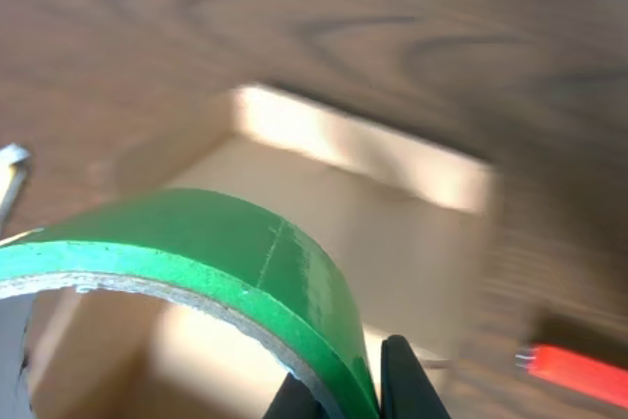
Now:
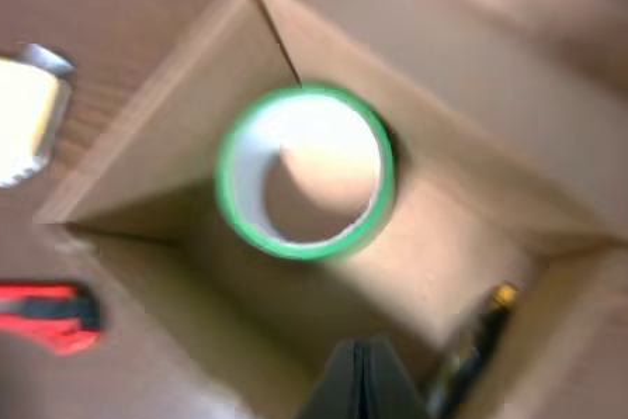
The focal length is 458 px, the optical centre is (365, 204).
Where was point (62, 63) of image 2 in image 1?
[23, 153]
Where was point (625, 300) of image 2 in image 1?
[475, 394]
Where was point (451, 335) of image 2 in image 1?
hidden
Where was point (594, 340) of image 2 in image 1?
out of view
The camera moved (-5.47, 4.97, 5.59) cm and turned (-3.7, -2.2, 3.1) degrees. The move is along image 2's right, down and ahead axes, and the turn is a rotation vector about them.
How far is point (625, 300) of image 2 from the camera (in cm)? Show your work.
In image 1: (475, 394)
Lens distortion: small
Without the rotation = (475, 394) rotated by (3.7, 2.2, -3.1) degrees = (500, 355)
Shift in x = 500 - 625 = -125 px
Pixels from centre = 500 - 365 = 135 px
Depth = (focal length * move right - pixels from centre * move ahead) / shift = (458 * (-5.47) - 135 * 5.59) / (-125) = (-2505.26 - 754.65) / (-125) = -3259.91 / (-125) = 26.1 cm
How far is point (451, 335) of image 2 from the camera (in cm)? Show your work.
In image 1: hidden, so can't triangulate
Estimated depth: about 26.0 cm
